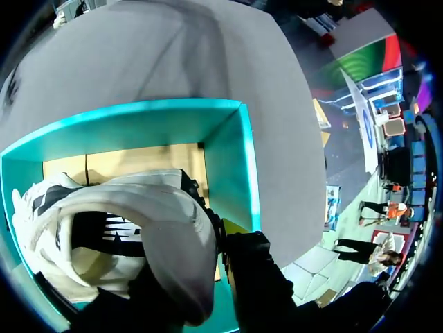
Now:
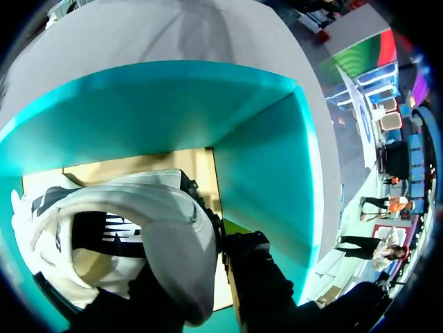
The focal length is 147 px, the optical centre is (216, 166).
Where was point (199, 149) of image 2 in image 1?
[192, 145]
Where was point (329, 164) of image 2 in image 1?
[315, 165]
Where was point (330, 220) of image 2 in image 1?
[315, 218]
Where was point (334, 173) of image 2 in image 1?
[320, 174]
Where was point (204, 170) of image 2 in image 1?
[196, 162]
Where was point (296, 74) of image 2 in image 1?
[287, 83]
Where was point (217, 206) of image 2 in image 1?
[206, 191]
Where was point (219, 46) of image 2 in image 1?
[216, 61]
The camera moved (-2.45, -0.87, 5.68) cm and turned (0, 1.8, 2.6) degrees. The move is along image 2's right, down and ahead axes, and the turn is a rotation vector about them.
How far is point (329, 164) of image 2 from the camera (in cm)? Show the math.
In image 1: (315, 165)
Lens distortion: too large to triangulate
Depth by eye: about 28.8 cm
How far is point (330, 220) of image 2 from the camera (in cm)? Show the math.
In image 1: (315, 218)
Lens distortion: too large to triangulate
Depth by eye: about 28.6 cm
